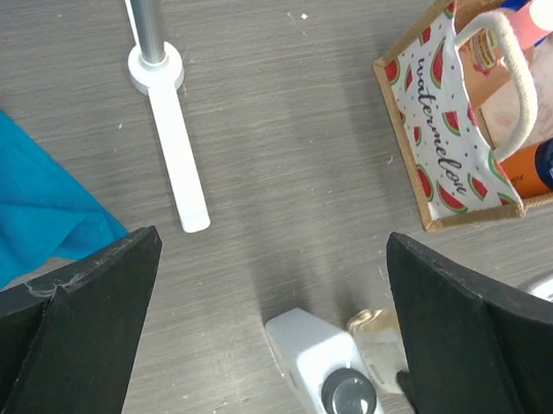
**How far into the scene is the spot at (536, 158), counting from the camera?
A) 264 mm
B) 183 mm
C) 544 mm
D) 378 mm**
D)

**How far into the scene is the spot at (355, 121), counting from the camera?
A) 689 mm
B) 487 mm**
B)

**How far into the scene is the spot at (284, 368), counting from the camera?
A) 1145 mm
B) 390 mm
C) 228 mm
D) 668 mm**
B)

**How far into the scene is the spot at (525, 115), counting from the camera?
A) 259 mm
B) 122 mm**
A)

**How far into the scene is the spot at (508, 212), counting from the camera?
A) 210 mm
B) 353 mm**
B)

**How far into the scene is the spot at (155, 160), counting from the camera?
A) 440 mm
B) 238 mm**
A)

